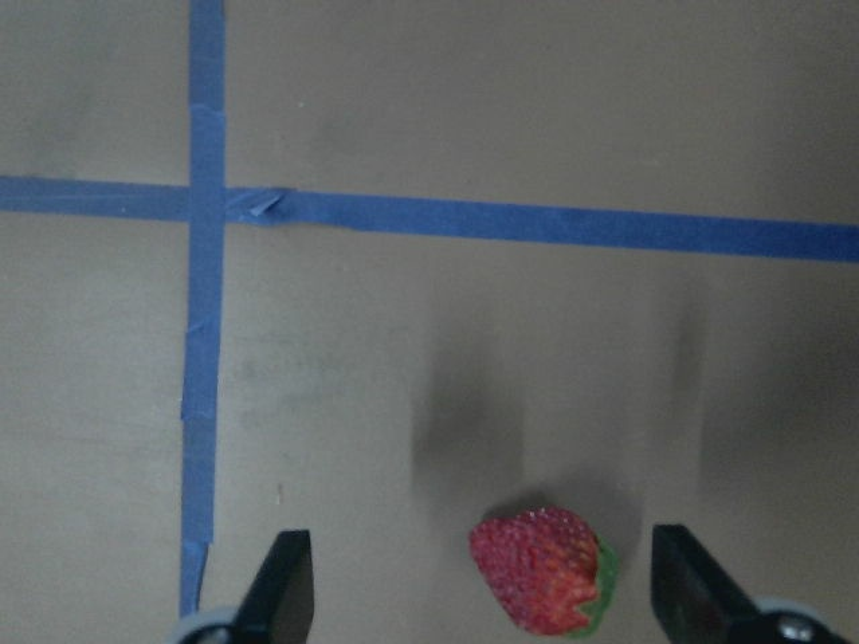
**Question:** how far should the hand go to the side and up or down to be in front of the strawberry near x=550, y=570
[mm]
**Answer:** right by 18; down by 4

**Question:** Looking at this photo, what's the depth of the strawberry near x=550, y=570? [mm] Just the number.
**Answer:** 157

